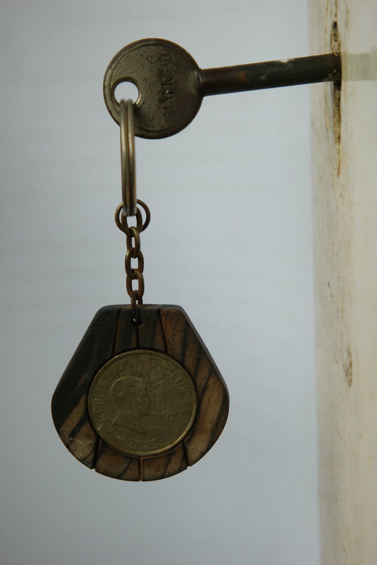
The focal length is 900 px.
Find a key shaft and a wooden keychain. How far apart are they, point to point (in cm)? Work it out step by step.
Key shaft: at (270, 74), depth ≈ 21.4 cm
Wooden keychain: at (139, 371), depth ≈ 22.6 cm
Offset across the image ≈ 7.8 cm
Depth offset = 22.6 − 21.4 = 1.2 cm
Distance = √(offset across the image² + depth offset²) = √(7.8² + 1.2²) = 7.9 cm
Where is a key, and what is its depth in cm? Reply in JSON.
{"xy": [192, 83], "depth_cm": 21.8}
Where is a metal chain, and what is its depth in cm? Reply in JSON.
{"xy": [134, 255], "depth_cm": 22.3}
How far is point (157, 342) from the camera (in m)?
0.23
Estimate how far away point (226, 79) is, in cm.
21.5
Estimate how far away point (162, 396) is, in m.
0.23
